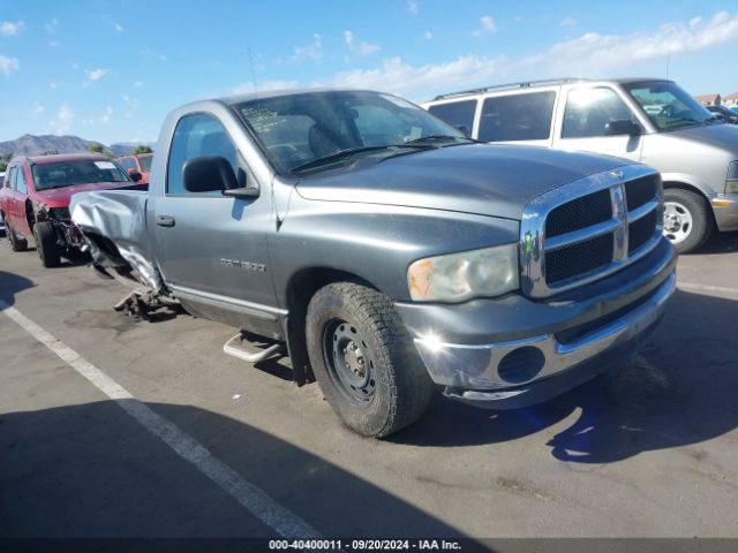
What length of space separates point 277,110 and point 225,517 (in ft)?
8.08

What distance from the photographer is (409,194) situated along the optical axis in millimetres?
2852

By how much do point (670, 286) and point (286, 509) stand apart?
7.97 feet

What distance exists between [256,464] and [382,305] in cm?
114

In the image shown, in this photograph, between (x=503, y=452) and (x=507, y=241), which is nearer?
(x=507, y=241)

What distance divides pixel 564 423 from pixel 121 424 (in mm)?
2747

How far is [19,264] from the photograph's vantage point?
10.5 meters

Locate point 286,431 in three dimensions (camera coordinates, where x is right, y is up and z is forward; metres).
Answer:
(-0.49, -0.92, 3.52)

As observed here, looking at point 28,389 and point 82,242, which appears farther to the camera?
point 82,242

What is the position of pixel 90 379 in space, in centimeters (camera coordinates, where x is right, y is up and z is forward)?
(-219, -81, 467)

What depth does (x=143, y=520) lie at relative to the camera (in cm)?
283

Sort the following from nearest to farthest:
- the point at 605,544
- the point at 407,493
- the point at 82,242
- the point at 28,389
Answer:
the point at 605,544 → the point at 407,493 → the point at 28,389 → the point at 82,242

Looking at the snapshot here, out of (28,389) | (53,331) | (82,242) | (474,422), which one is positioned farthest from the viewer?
(82,242)

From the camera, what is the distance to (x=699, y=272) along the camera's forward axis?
235 inches

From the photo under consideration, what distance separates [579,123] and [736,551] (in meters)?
5.94

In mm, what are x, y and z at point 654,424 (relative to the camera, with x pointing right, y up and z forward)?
(1534, -796, 3184)

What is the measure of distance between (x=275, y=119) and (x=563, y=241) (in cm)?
200

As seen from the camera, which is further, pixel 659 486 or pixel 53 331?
pixel 53 331

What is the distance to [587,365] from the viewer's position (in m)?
2.79

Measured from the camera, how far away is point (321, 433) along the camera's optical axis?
3447 mm

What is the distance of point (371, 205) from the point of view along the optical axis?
2.93 meters

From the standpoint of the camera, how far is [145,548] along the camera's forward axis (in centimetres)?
263

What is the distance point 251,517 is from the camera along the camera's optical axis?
276 centimetres
